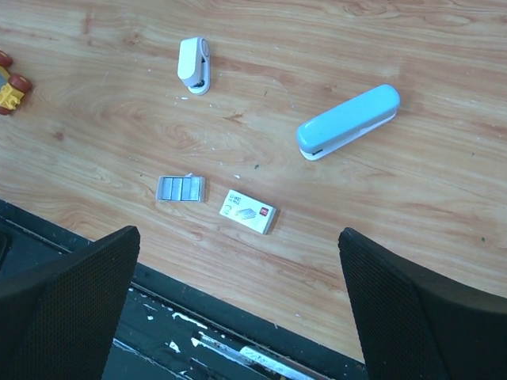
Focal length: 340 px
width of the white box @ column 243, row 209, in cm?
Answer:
3.0 cm
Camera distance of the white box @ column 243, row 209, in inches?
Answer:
14.6 in
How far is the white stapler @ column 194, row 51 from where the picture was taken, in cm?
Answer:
39.5 cm
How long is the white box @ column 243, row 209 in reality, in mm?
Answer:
57 mm
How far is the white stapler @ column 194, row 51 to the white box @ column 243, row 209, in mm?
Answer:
193 mm
